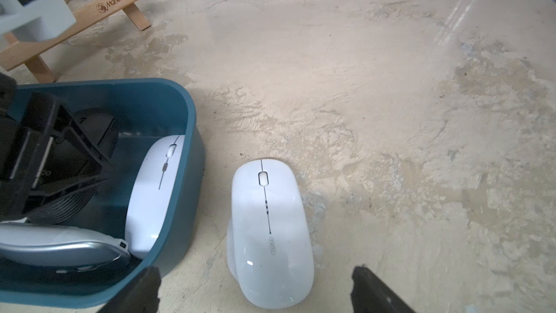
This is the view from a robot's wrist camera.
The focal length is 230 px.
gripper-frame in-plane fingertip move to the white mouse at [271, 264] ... 0.4in right and 1.8in down
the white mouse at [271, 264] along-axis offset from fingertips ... 1.8in
